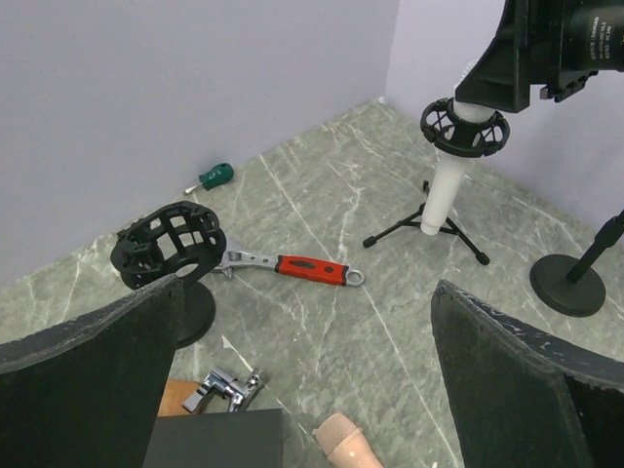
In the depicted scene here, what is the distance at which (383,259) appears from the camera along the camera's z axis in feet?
2.186

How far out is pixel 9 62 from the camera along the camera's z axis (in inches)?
18.48

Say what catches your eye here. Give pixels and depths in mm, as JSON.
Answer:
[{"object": "small tripod stand", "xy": [465, 242], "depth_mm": 672}]

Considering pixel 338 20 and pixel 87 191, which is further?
pixel 338 20

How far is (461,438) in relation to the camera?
116 mm

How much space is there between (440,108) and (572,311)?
0.381m

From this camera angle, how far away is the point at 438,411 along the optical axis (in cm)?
51.4

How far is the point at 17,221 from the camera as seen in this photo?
1.896 ft

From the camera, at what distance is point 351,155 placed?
2.738 feet

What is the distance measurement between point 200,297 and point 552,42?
500 millimetres

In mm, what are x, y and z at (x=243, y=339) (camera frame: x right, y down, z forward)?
(-92, 143, 571)

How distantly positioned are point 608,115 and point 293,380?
2.099 feet

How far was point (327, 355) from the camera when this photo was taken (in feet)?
1.834

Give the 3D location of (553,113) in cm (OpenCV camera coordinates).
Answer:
(42.4, -21.1, 72.2)

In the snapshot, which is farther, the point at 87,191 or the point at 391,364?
the point at 87,191

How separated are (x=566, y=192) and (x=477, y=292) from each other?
31.6 cm

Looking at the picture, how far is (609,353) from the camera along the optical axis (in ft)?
1.873

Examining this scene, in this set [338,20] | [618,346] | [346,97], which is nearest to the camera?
[618,346]
